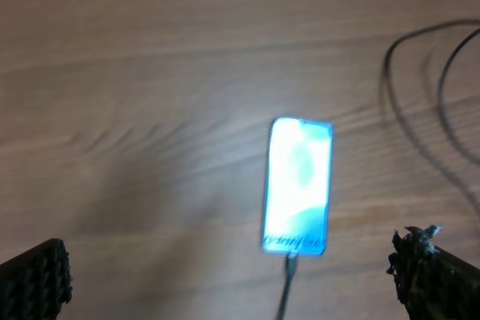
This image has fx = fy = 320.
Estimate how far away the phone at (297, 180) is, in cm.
38.2
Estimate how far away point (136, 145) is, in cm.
38.0
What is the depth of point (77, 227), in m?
0.362
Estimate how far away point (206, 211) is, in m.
0.377
